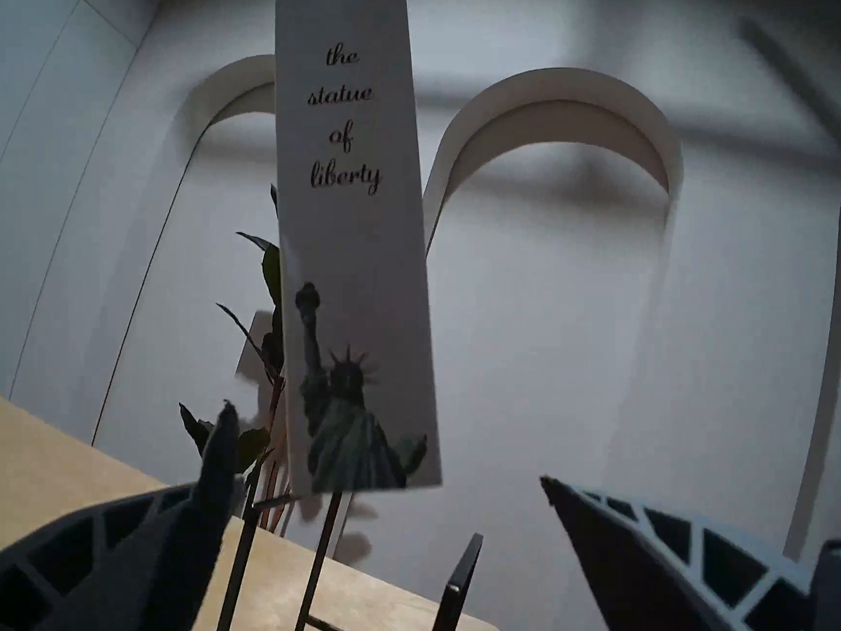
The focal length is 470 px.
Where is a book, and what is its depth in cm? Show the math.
Position in the image: (354, 204)
Edge pixels: (278, 182), (419, 172)
Apparent span = sqrt((419 - 278)^2 + (182 - 172)^2) = 141 px
Physical span: about 4.0 cm
Depth = focal length * physical span / apparent span = 470 * 4.0 / 141 = 13.3 cm
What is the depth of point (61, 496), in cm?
48.0
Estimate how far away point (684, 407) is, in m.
1.261
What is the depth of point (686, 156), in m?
1.380
